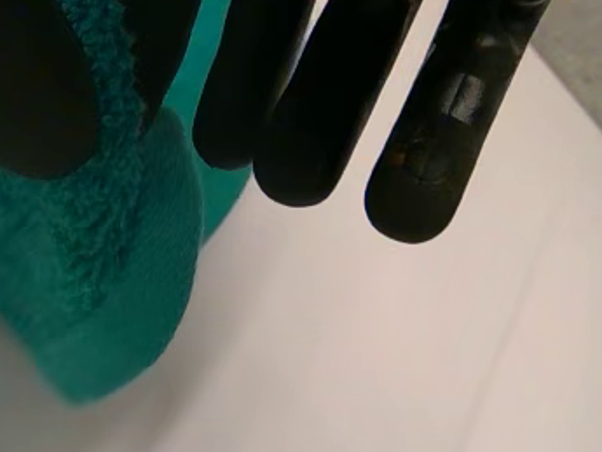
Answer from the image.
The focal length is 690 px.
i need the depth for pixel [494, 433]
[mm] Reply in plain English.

In this image, the depth of pixel [494, 433] is roughly 358 mm.

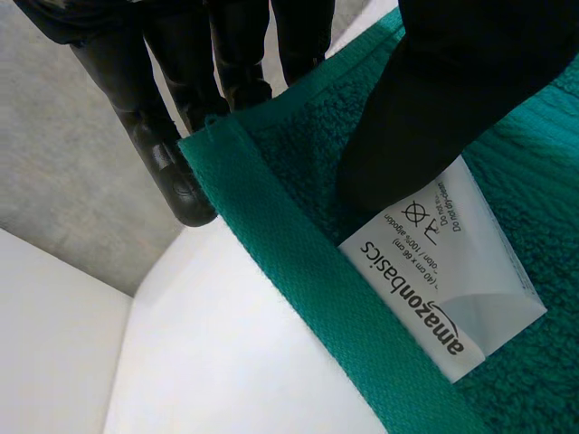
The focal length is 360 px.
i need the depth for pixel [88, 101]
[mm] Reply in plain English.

In this image, the depth of pixel [88, 101] is roughly 499 mm.

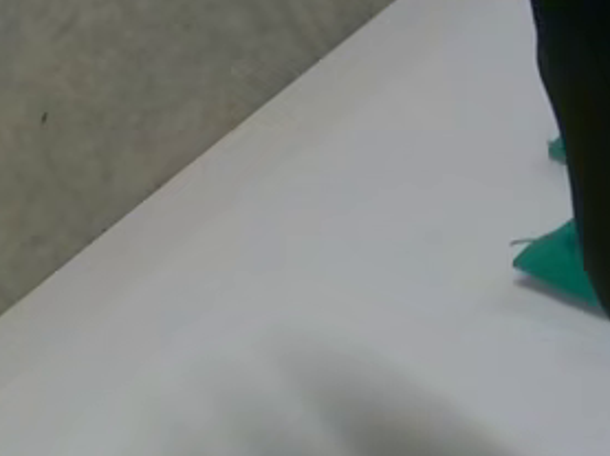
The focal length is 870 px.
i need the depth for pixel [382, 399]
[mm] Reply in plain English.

In this image, the depth of pixel [382, 399] is roughly 278 mm.

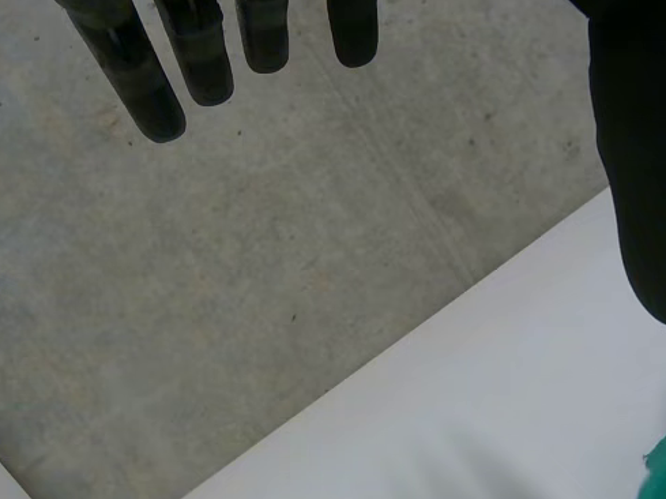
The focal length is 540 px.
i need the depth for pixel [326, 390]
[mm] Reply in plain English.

In this image, the depth of pixel [326, 390] is roughly 666 mm.

